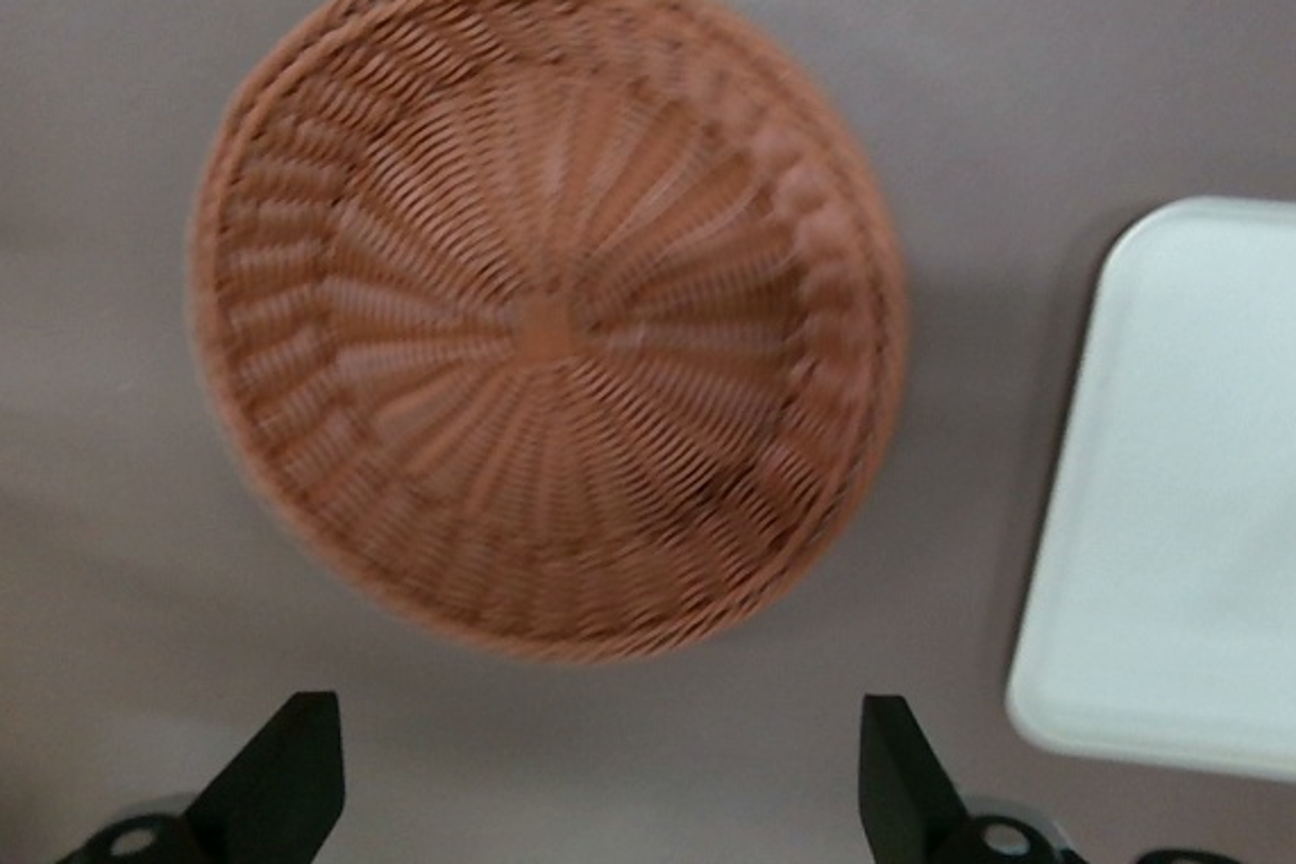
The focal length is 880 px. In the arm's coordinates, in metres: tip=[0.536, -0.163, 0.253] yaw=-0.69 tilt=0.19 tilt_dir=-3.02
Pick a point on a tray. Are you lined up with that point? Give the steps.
Tray: at (1235, 502)
Going straight down, the gripper lands at: (713, 378)
Error right in the picture ≈ 0.234 m
Error up in the picture ≈ -0.056 m
Picture right, in the arm's axes = (cos(yaw), sin(yaw)) = (cos(-0.69), sin(-0.69)) = (0.771, -0.637)
Picture up, in the arm's axes = (-sin(yaw), cos(yaw)) = (0.637, 0.771)
Move = error right × picture right + error up × picture up = 0.234 × (0.771, -0.637) + (-0.056) × (0.637, 0.771) = (0.145, -0.192) m
New position = tip + move = (0.536, -0.163) + (0.145, -0.192) = (0.681, -0.355) m
Distance to move = √(0.145² + (-0.192)²) = 0.241 m
Lined up (within 0.02 m)? 0.241 ≥ 0.02, so no
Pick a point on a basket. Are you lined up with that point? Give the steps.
Basket: at (545, 300)
Going straight down, the gripper lands at: (713, 378)
Error right in the picture ≈ -0.075 m
Error up in the picture ≈ 0.034 m
Picture right, in the arm's axes = (cos(yaw), sin(yaw)) = (cos(-0.69), sin(-0.69)) = (0.771, -0.637)
Picture up, in the arm's axes = (-sin(yaw), cos(yaw)) = (0.637, 0.771)
Move = error right × picture right + error up × picture up = -0.075 × (0.771, -0.637) + 0.034 × (0.637, 0.771) = (-0.036, 0.074) m
New position = tip + move = (0.536, -0.163) + (-0.036, 0.074) = (0.500, -0.089) m
Distance to move = √((-0.036)² + 0.074²) = 0.082 m
Lined up (within 0.02 m)? 0.082 ≥ 0.02, so no
